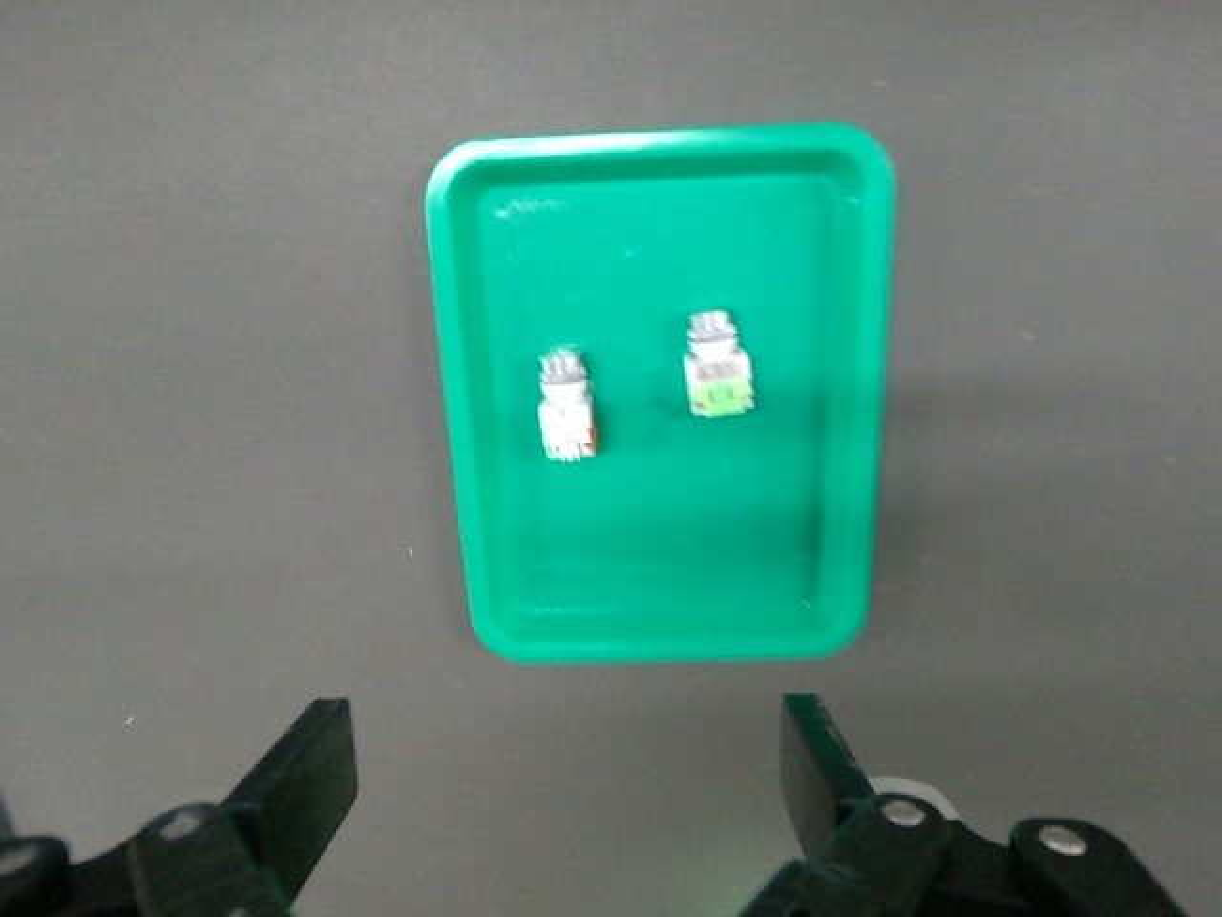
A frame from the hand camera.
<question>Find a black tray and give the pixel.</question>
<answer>Not in the image</answer>
<question>Depth of the green tray at (650, 554) from the viewer, in centimeters? No need to be exact.</question>
<answer>51 cm</answer>
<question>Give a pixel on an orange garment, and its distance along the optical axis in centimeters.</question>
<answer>Can't see any orange garment</answer>
